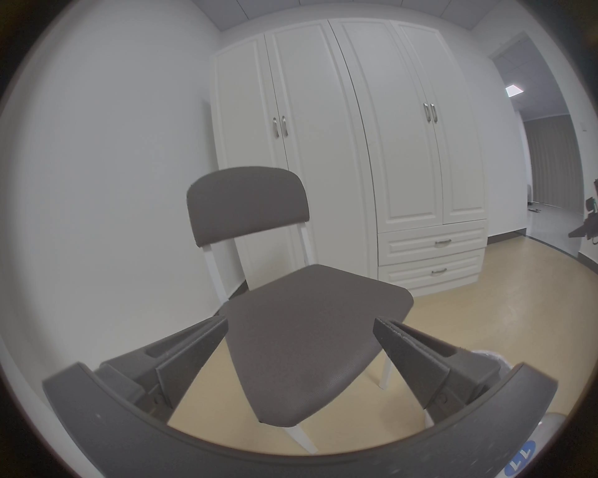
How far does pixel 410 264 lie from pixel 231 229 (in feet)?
2.97

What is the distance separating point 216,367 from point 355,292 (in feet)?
2.44

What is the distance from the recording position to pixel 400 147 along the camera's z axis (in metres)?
0.64

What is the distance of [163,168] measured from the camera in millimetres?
648

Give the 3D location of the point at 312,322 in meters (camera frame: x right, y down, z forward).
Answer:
(0.027, 0.165, 0.300)

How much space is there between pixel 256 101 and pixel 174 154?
54.5 centimetres

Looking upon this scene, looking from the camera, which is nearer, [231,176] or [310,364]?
[310,364]

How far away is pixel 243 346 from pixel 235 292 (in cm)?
96.4

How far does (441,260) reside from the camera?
748mm

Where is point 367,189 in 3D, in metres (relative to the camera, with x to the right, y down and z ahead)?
(0.335, -0.243, 0.730)

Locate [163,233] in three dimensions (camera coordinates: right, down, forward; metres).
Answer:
(-0.660, -0.029, 0.645)

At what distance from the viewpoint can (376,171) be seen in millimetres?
697

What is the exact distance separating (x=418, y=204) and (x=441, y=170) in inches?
9.33

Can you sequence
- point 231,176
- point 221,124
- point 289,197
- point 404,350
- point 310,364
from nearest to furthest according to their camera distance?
point 404,350, point 310,364, point 231,176, point 289,197, point 221,124

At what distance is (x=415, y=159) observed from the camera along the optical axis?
0.64 m

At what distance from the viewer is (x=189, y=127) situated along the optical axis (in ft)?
2.62

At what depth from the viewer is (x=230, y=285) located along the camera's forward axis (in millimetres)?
1083

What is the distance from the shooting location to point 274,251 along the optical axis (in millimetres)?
892

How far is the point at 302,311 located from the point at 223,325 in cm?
27.7

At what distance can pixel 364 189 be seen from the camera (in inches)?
28.86

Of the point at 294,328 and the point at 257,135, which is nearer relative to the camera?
the point at 294,328

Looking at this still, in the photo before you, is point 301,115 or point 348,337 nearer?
point 348,337

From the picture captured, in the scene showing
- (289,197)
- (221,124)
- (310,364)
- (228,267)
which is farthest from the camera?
(228,267)
